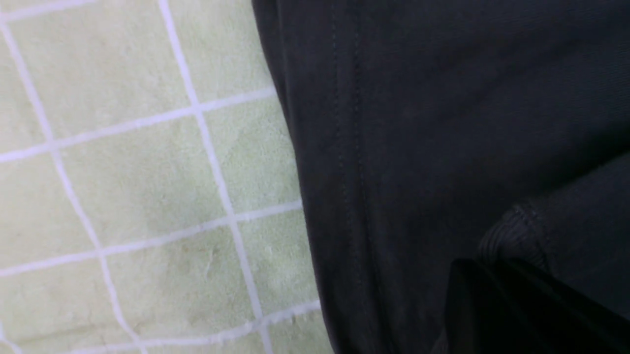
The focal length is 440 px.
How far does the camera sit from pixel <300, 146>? ~14 centimetres
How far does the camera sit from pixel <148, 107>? ~14 centimetres
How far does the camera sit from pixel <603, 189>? ~13 centimetres
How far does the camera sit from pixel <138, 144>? ~15 centimetres
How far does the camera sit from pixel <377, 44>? ~14 centimetres
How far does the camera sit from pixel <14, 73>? ~14 centimetres
